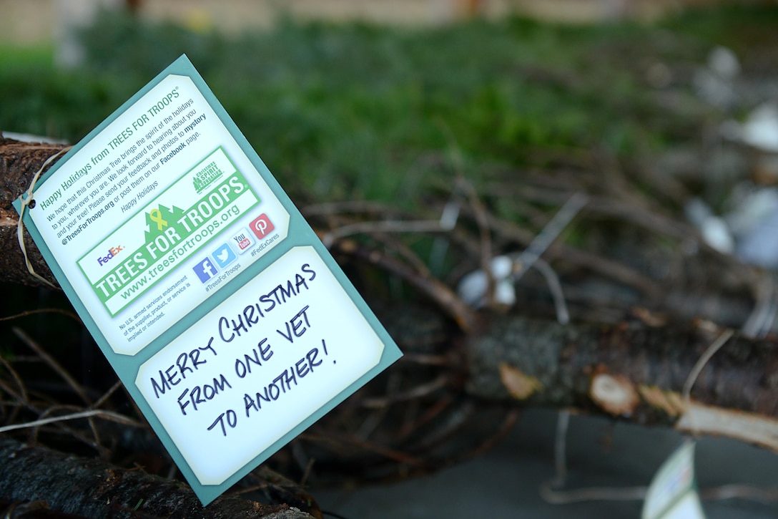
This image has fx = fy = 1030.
### How far into the scene is the handwritten note seen at (202, 280), counting from the camera?
(a) 0.245 meters
(b) 0.406 meters
b

### the spot at (144, 128) further than 0.23 meters from cam
(a) Yes
(b) No
a

### How far does the spot at (296, 335) lie from the point of view of this shot?
(a) 0.406 meters
(b) 0.793 meters
(c) 1.549 meters
a

### How far is the spot at (376, 359) from me, looking through this camera?
(a) 0.245 meters
(b) 0.408 meters
b

### Based on this photo, what's the distance between the spot at (376, 359) and the handwritten note seen at (202, 280)?
(a) 0.288 meters
(b) 0.075 meters
(c) 0.147 meters
b

### depth of the spot at (153, 165)
(a) 0.239 meters
(b) 0.407 meters
(c) 0.693 meters
b

